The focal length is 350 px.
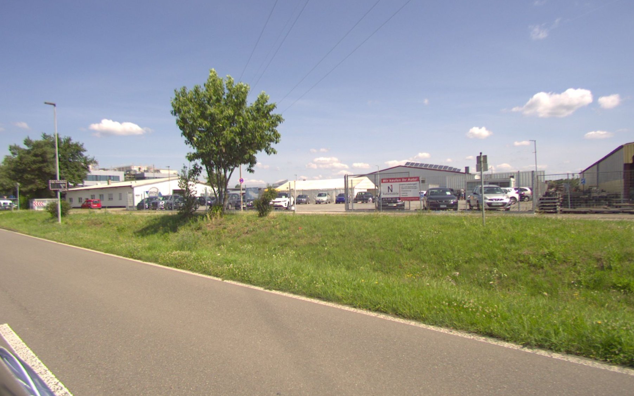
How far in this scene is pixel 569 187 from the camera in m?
21.6

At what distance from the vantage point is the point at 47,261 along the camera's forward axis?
967cm

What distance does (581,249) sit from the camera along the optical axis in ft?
22.1

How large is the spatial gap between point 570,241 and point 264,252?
752cm

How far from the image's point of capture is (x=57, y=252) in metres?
11.7

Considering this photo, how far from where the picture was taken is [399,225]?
9994 mm

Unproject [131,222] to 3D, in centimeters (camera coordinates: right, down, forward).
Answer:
(-1070, 134, 1973)

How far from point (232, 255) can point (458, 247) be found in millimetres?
6215

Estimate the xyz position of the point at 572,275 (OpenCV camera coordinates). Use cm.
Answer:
(437, 129, 614)

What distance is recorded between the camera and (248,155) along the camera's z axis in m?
15.8

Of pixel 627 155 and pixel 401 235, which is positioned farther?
pixel 627 155

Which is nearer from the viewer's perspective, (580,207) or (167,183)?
(580,207)

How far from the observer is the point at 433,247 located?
8158 mm

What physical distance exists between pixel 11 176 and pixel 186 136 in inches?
2042

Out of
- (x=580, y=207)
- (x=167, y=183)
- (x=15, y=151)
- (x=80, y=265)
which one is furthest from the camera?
(x=167, y=183)

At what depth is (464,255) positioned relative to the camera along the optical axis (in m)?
7.55

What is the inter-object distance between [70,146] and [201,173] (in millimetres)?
58616

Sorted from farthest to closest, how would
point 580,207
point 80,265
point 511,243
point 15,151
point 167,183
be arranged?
point 167,183 → point 15,151 → point 580,207 → point 80,265 → point 511,243

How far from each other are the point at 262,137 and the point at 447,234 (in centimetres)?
857

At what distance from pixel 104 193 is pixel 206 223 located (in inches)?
2636

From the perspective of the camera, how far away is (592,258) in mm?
6432

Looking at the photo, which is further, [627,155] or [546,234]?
[627,155]

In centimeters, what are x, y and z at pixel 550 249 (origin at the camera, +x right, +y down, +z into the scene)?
(447, 95, 688)
